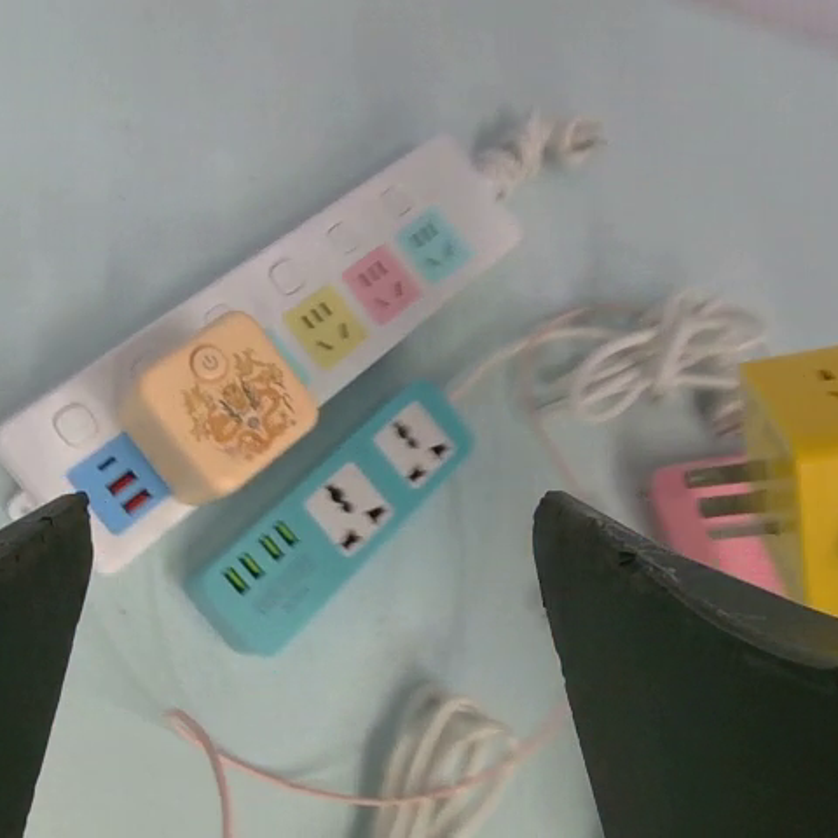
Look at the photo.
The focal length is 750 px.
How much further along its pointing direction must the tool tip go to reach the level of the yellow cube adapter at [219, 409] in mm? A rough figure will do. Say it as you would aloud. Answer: one hundred two millimetres
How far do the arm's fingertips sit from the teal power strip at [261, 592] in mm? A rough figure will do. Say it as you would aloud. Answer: one hundred ninety-two millimetres
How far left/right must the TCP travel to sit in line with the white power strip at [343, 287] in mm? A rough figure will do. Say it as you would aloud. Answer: right fourteen millimetres
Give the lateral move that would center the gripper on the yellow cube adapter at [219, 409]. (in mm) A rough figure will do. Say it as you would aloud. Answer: left thirty-six millimetres
